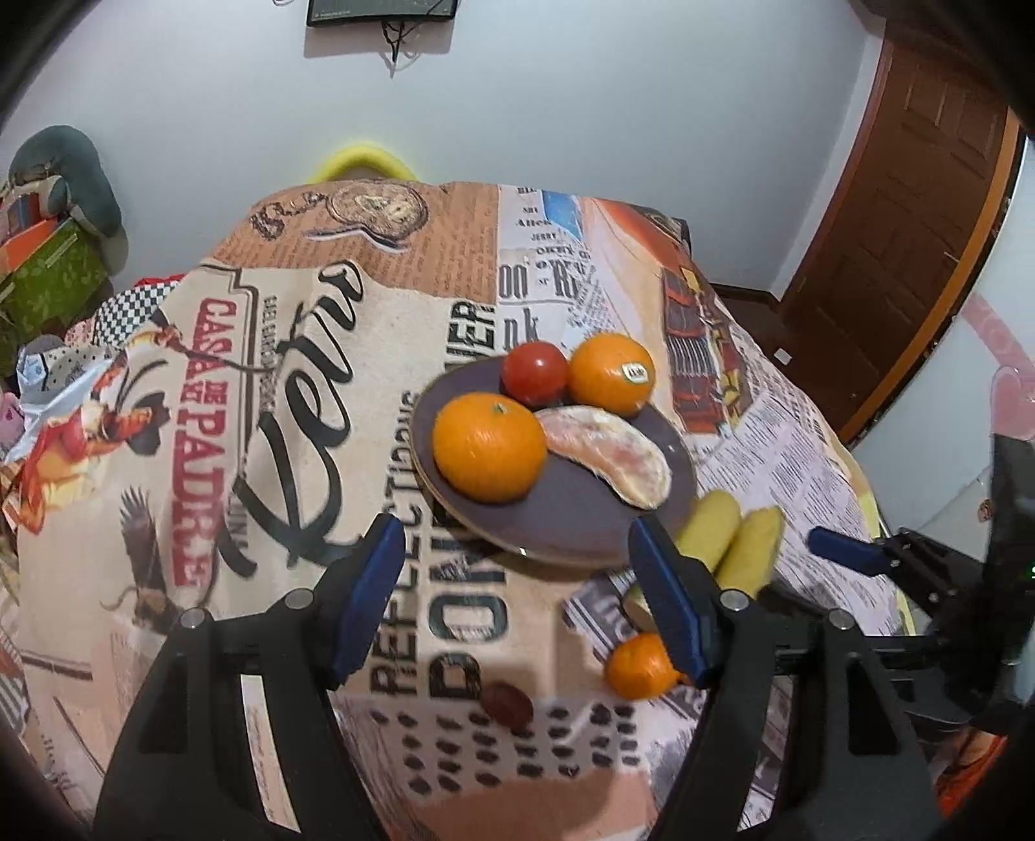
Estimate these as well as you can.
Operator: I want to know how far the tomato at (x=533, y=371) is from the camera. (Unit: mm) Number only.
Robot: 277
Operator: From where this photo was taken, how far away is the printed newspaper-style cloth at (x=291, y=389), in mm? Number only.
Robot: 233
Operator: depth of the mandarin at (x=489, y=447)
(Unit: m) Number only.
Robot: 0.201
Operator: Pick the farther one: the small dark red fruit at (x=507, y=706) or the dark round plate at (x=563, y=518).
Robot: dark round plate
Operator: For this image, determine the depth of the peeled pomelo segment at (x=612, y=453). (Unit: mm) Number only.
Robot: 256
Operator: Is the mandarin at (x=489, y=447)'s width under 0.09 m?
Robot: yes
